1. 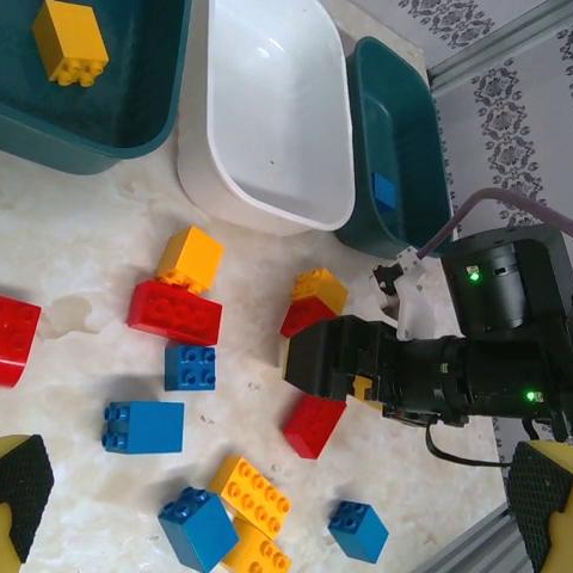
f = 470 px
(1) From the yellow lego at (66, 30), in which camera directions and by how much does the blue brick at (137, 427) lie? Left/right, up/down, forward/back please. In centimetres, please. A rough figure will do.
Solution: Right: 5 cm; down: 25 cm; back: 1 cm
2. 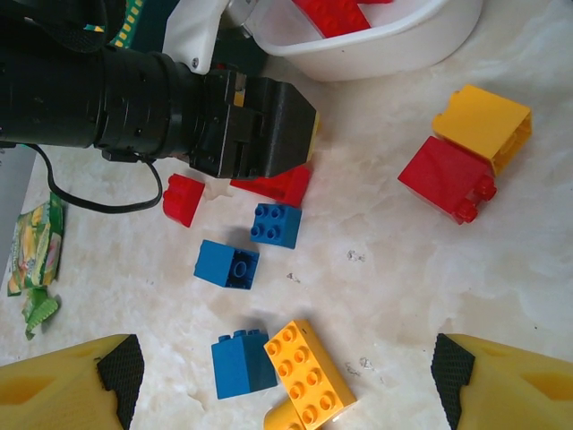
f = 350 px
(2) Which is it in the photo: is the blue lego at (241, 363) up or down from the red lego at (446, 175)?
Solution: Down
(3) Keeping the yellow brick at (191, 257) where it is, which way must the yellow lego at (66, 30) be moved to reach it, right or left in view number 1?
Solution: Right
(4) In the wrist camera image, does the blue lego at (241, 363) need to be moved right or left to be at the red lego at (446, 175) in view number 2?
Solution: Right
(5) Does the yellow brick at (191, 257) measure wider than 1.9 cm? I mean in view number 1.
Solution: Yep
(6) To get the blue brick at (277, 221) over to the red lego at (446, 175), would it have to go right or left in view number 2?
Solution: Right
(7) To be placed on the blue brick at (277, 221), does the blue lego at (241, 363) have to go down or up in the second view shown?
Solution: Up
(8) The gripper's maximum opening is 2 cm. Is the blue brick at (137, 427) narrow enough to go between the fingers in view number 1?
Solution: Nope
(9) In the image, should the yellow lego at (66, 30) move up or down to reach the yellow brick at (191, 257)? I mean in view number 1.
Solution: Down
